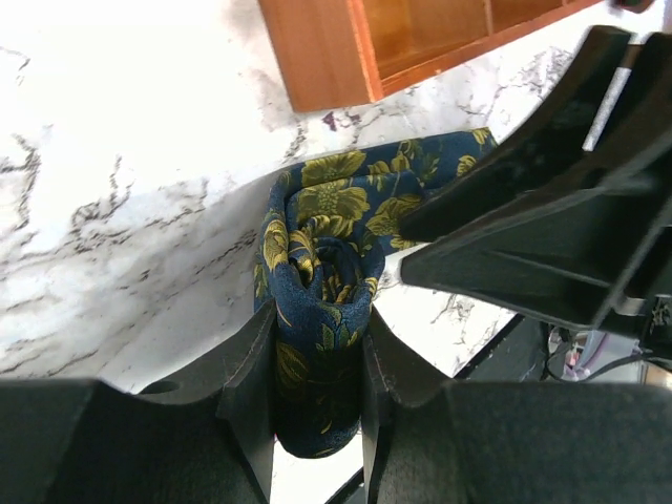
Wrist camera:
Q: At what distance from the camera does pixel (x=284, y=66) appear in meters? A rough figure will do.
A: 0.17
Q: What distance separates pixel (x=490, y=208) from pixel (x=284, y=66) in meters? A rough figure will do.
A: 0.11
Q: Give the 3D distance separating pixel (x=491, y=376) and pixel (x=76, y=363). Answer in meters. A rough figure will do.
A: 0.32
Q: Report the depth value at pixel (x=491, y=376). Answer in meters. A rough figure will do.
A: 0.36
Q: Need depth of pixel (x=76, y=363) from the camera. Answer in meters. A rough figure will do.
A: 0.14
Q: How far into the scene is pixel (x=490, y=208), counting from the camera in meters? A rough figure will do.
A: 0.20
